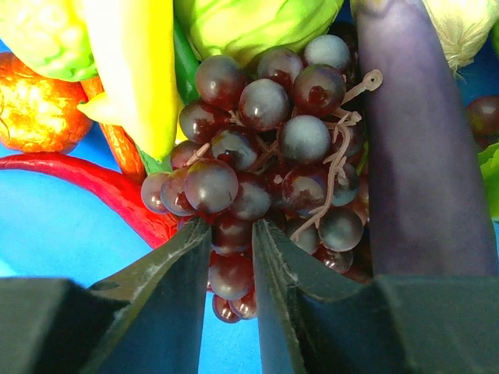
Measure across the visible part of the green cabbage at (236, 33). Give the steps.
True size ≈ 6.0 cm
Endpoints: (185, 33), (324, 33)
Apparent size = 324 - 185 = 139 px
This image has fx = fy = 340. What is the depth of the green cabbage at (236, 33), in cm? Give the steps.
Depth = focal length * true size / apparent size = 340 * 6.0 / 139 = 14.7 cm
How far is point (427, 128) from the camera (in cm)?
12.6
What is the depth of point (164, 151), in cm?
15.9
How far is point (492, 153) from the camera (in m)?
0.138
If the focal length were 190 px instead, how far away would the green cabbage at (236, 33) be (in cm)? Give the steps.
Depth = focal length * true size / apparent size = 190 * 6.0 / 139 = 8.2 cm
